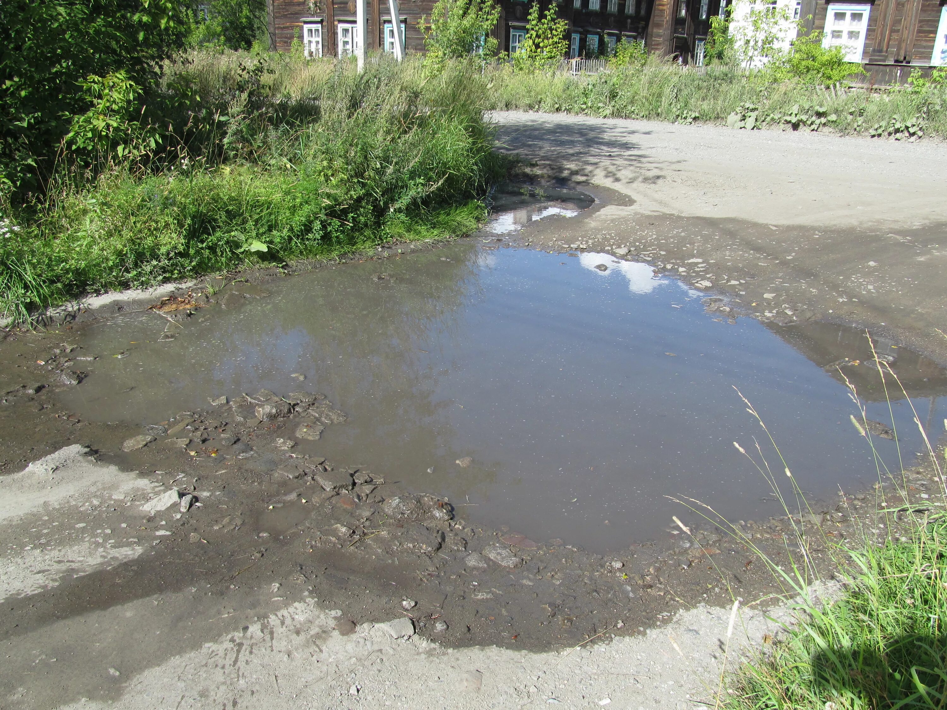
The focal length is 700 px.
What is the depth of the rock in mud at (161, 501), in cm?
312.3
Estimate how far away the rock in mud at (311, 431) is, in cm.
375.0
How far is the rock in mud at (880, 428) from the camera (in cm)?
382.6
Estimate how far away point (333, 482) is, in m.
3.332
